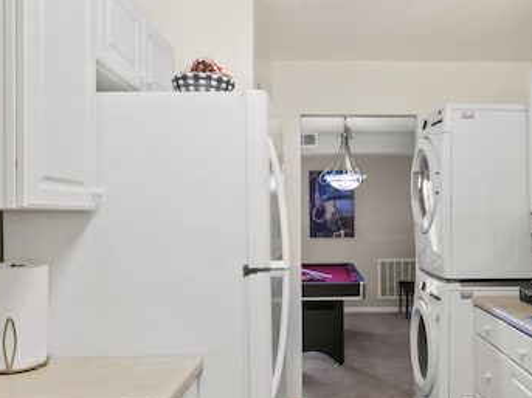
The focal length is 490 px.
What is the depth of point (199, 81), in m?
1.83
